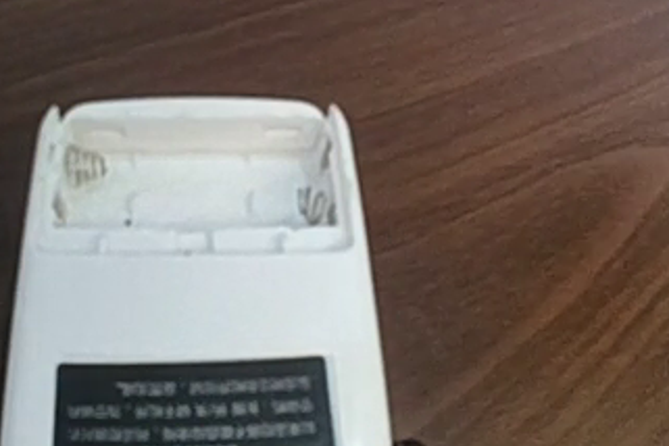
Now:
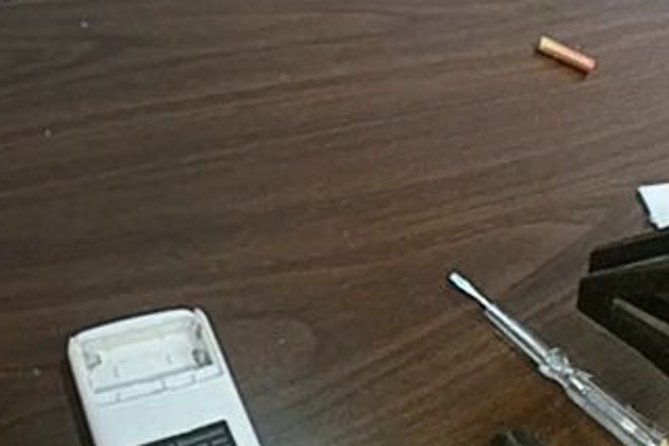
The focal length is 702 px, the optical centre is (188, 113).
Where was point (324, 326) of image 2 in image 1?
hidden
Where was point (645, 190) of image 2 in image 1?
out of view
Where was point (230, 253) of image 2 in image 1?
hidden
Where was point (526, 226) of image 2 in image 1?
[606, 156]
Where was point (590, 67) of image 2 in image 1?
out of view
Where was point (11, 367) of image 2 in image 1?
out of view
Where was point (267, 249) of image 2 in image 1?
hidden
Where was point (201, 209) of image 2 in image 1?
hidden
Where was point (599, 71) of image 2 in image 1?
out of view
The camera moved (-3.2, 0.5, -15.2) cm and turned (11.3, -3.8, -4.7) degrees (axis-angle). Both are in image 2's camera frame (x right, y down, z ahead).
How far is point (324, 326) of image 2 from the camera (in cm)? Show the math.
Match in image 1: hidden, so can't triangulate
Depth by eye ≈ 28.0 cm
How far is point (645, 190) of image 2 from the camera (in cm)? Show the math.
Match in image 1: out of view, so can't triangulate
Depth by eye ≈ 35.9 cm
